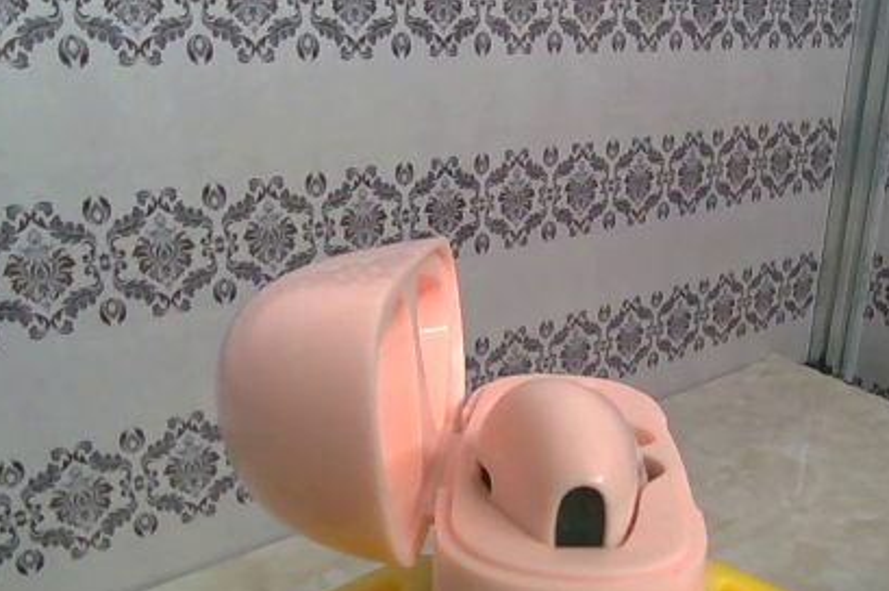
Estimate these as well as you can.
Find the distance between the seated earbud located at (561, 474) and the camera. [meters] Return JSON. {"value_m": 0.059}
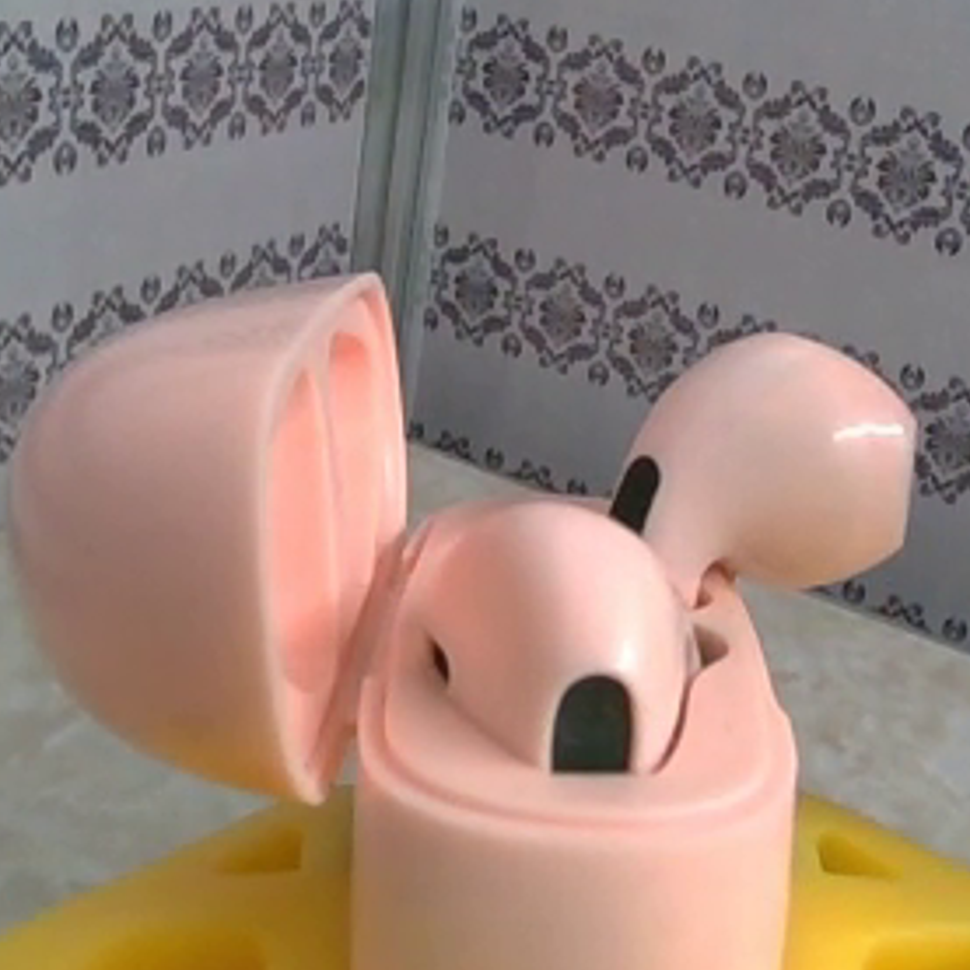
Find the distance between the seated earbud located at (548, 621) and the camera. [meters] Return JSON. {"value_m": 0.060}
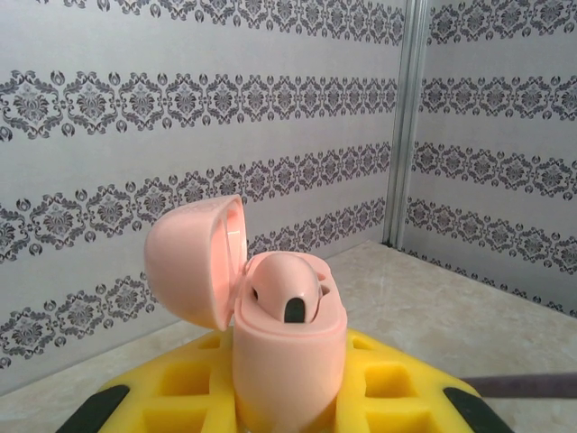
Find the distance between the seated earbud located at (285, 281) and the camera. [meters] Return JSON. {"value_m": 0.061}
